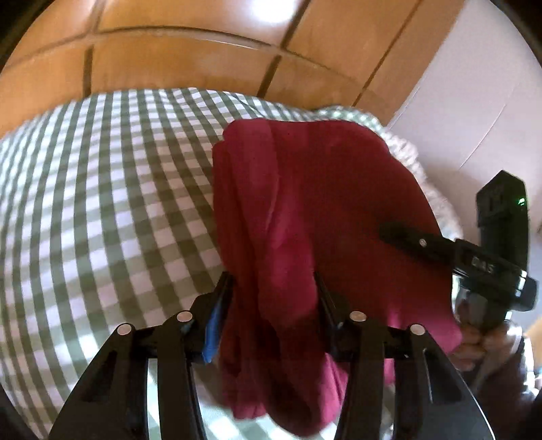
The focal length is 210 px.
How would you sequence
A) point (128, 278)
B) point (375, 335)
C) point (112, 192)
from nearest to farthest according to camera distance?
point (375, 335) → point (128, 278) → point (112, 192)

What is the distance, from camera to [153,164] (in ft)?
0.65

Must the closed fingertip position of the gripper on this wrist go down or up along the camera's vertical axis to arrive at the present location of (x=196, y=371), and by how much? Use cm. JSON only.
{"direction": "down", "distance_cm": 6.4}

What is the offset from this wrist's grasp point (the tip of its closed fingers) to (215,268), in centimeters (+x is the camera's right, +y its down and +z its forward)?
(-4.4, 0.0, 3.1)

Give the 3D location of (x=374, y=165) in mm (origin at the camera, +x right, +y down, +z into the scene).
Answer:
(95, -55, 169)

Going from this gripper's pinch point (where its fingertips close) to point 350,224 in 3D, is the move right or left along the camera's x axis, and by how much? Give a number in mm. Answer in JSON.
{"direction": "right", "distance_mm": 58}

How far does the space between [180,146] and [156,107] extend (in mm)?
109

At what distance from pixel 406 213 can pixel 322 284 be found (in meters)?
0.11

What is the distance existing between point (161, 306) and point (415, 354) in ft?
0.49

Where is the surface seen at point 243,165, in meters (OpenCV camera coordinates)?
(-0.019, -0.041, 0.139)

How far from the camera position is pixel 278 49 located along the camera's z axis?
343mm

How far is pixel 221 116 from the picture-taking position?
11.67 inches

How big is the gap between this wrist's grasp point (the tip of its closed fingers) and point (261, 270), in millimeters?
29

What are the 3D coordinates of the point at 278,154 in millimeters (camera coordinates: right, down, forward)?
(6, -54, 153)

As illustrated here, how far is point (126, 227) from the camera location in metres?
0.14

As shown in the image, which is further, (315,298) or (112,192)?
(112,192)

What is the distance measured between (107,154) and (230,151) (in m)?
0.16

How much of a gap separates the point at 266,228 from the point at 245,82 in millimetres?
430

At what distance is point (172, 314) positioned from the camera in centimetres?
12.6

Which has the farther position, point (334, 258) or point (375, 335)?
point (334, 258)

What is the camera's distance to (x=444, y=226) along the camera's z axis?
46.8 cm

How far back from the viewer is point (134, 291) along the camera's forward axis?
12.2cm

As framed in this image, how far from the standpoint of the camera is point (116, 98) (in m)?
0.23

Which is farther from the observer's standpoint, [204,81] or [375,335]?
[204,81]

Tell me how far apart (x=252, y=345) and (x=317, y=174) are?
0.13 metres

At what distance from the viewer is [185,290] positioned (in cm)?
14.1

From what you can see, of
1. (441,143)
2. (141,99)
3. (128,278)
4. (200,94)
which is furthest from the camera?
(441,143)
